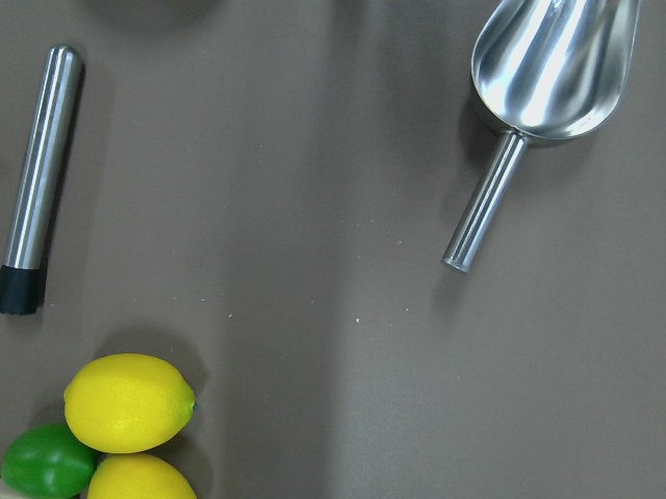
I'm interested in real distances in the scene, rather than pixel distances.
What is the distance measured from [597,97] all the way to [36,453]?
1.463 ft

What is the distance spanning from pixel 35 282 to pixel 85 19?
209mm

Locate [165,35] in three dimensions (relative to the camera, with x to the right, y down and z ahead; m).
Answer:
(-0.129, -0.163, 0.369)

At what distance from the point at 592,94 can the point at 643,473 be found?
26.4 cm

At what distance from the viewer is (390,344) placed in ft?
1.16

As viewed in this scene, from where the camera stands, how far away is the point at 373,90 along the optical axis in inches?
13.91

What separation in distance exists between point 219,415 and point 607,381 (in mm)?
283

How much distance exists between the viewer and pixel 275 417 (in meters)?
0.36

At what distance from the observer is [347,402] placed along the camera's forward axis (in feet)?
1.17

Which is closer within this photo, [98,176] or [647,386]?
[647,386]

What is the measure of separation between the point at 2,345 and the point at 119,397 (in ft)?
0.47

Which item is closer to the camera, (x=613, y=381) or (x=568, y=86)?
(x=568, y=86)

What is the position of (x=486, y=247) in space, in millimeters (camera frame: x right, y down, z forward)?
(109, 0, 346)

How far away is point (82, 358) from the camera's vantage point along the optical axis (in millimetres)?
378

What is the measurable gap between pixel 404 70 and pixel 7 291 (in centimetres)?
33.7

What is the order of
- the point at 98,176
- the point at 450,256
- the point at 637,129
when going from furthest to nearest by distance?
1. the point at 98,176
2. the point at 637,129
3. the point at 450,256

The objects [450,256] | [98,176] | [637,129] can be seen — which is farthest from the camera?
[98,176]

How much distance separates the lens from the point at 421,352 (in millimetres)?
351

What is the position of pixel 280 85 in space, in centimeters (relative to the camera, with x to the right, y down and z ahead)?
(-4.0, -12.2, 36.0)

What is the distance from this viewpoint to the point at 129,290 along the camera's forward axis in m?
0.37

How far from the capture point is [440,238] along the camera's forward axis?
349 mm

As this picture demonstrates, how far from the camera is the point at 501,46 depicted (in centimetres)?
31.8
